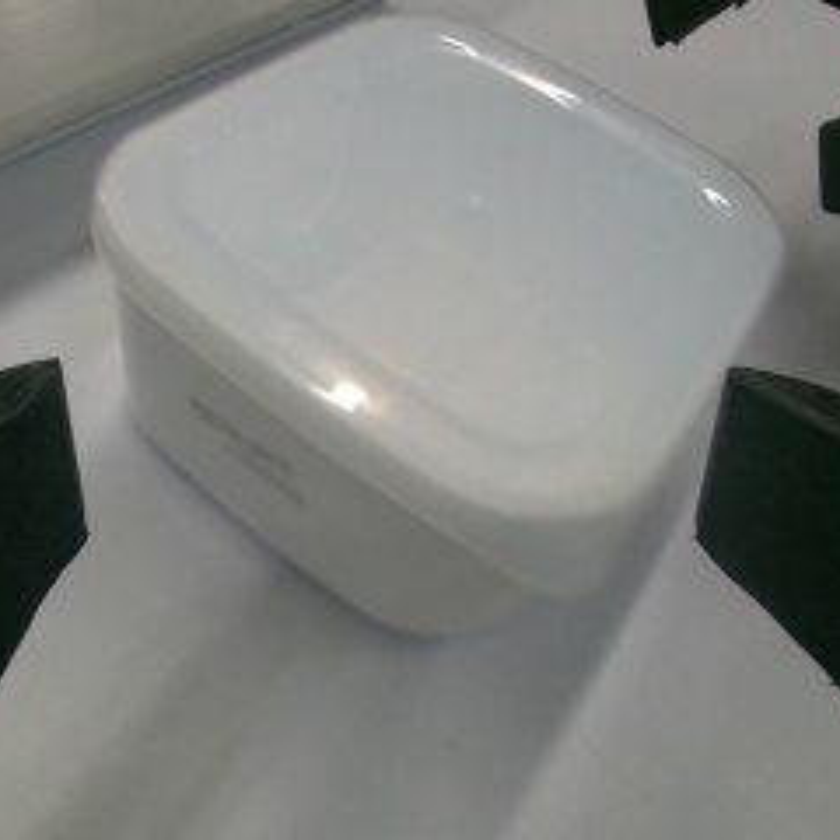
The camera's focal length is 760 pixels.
the white container at x=523, y=341 aperture needed: 109 millimetres.
the white container at x=523, y=341 range from camera: 134 millimetres.
